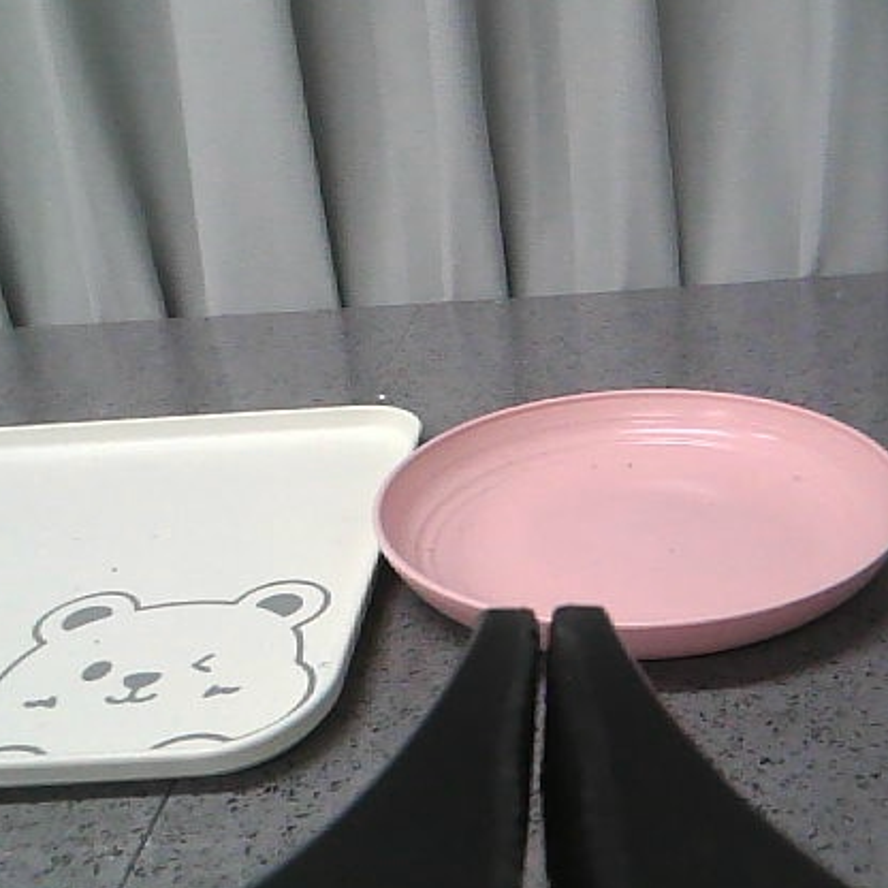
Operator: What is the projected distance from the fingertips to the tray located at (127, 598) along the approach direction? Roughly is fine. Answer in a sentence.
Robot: In the pointing direction, the distance still to close between the jaws and the tray located at (127, 598) is 10 in.
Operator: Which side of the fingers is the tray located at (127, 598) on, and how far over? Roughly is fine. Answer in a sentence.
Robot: The sideways correction needed to align the end effector with the tray located at (127, 598) is 6 in left.
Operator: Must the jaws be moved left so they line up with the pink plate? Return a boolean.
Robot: False
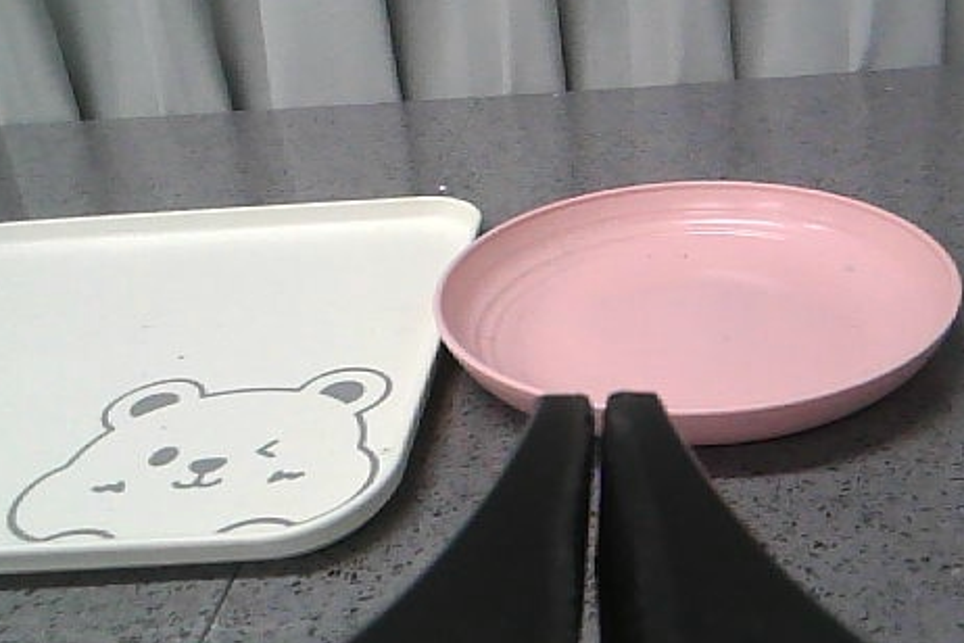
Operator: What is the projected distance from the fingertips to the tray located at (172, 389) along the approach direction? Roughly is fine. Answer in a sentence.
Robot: In the pointing direction, the distance still to close between the jaws and the tray located at (172, 389) is 10 in.
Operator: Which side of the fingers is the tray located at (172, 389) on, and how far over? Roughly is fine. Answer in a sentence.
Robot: The sideways correction needed to align the end effector with the tray located at (172, 389) is 6 in left.
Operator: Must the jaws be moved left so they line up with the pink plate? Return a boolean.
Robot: False
